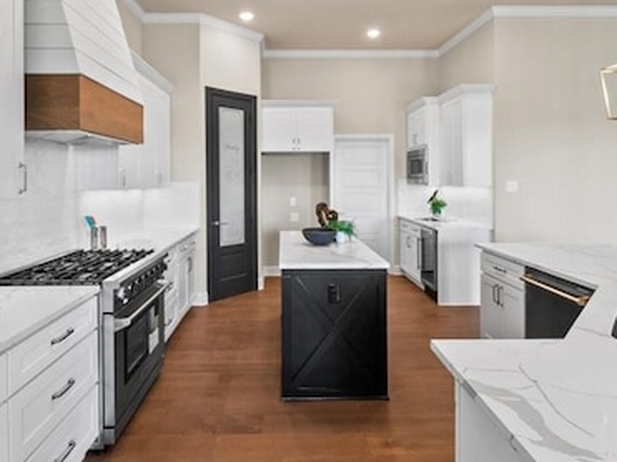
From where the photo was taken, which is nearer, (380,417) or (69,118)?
(69,118)

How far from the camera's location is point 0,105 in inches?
77.3

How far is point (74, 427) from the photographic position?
226 centimetres

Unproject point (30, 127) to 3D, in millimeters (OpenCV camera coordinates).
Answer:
(-1420, -547, 2302)

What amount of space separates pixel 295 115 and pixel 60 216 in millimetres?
3539

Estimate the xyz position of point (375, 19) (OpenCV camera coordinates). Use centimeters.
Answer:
(80, -255, 503)

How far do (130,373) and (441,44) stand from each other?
18.4 feet

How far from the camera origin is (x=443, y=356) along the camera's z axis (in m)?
1.40

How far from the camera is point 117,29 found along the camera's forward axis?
3037 mm

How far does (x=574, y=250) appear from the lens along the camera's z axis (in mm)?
3121

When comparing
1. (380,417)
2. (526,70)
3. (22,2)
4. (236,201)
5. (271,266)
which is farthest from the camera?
(271,266)

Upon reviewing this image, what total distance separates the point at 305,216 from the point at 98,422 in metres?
4.50

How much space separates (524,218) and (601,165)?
1.07 metres

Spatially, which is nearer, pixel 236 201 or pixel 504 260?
pixel 504 260

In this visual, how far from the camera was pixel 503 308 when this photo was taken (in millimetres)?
3226

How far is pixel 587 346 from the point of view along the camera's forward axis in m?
1.39

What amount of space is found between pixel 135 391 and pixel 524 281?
2.53 m

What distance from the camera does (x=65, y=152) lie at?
125 inches

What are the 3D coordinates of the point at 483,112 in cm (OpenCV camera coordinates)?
(198, -136, 481)

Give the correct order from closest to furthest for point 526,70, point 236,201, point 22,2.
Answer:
1. point 22,2
2. point 526,70
3. point 236,201

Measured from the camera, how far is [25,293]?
7.31ft

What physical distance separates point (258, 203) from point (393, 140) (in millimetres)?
2287

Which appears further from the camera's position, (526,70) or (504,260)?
(526,70)
